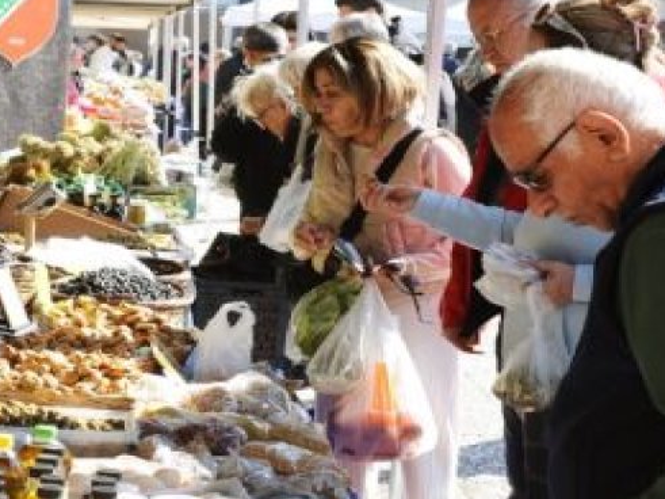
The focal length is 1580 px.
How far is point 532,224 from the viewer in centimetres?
368

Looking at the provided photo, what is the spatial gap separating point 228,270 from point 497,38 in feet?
8.31

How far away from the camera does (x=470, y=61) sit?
605 cm

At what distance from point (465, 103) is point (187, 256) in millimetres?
1757

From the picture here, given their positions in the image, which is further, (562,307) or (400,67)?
(400,67)

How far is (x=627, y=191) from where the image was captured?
2404 mm

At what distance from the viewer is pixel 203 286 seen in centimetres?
687

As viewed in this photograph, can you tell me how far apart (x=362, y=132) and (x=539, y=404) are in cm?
159

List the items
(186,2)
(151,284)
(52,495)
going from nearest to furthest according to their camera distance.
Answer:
(52,495) < (151,284) < (186,2)

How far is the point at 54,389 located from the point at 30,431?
0.74 meters

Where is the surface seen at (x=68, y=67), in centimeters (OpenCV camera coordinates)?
(-240, -166, 1430)

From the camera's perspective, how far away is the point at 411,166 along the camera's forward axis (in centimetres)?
480

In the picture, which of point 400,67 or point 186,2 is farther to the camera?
point 186,2

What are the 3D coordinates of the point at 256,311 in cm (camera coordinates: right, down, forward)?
(-33, 26, 681)

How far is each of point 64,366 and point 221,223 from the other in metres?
11.1

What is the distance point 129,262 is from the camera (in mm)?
7755

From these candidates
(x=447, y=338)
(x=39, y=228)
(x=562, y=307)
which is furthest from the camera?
(x=39, y=228)

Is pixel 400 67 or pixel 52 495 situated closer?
pixel 52 495

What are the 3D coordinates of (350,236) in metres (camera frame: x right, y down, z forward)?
(0.05, -0.04, 5.03)

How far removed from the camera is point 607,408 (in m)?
2.35

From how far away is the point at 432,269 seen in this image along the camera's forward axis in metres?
4.92

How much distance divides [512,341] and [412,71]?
126 centimetres

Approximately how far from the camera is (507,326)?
161 inches
